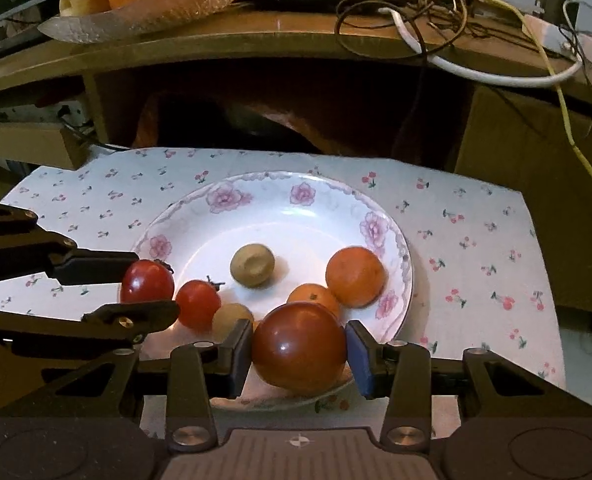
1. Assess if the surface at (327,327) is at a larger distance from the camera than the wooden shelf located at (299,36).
No.
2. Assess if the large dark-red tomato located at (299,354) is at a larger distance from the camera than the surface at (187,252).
No.
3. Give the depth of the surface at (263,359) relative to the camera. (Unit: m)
Roughly 0.129 meters.
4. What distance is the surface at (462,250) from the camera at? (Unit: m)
Roughly 0.255 meters.
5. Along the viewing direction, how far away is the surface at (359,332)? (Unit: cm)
Roughly 11.8 centimeters.
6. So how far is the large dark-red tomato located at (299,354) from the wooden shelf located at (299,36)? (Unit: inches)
Roughly 9.8 inches.
